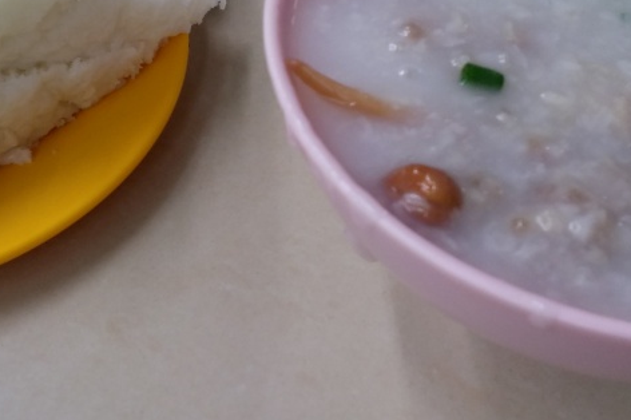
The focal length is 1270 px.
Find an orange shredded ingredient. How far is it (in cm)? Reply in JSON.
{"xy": [342, 92], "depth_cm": 19.1}
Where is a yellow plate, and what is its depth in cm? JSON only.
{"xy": [6, 199], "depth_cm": 23.1}
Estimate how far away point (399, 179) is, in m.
0.180
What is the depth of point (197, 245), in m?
0.230
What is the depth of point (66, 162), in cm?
23.7
